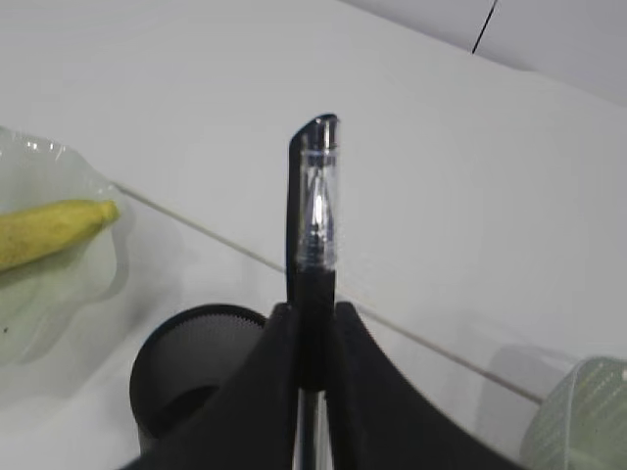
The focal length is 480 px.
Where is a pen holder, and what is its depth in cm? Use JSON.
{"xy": [195, 377], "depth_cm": 30.2}
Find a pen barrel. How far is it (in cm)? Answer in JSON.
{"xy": [315, 211], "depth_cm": 10.9}
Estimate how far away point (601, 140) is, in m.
0.681
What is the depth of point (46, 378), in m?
0.325
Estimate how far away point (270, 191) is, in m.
0.493
